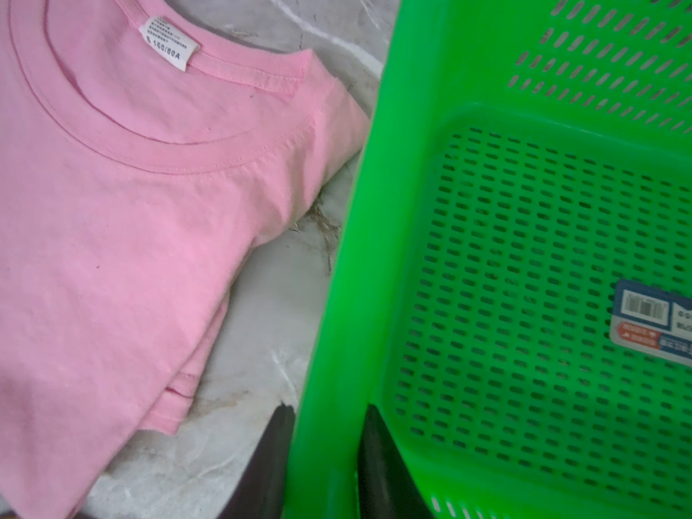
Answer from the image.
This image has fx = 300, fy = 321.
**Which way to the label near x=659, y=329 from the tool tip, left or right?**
Right

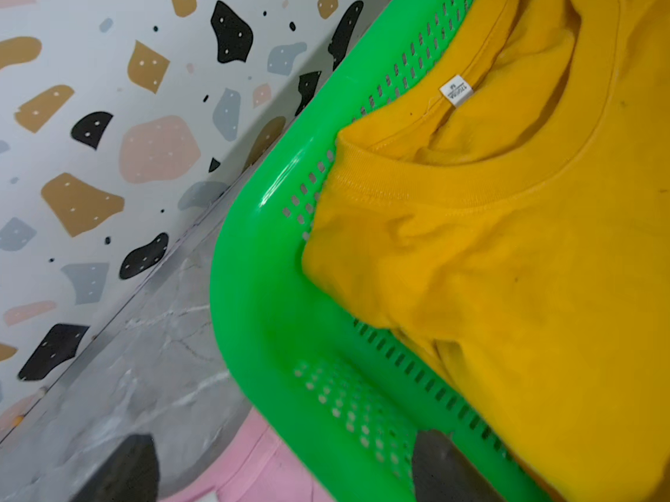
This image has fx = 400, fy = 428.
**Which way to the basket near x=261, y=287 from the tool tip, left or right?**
Left

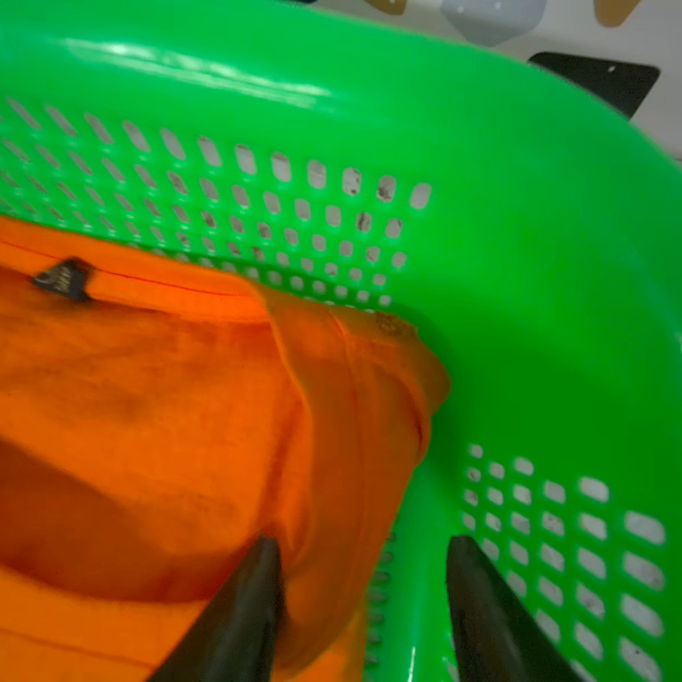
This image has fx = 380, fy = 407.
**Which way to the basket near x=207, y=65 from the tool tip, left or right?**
Left

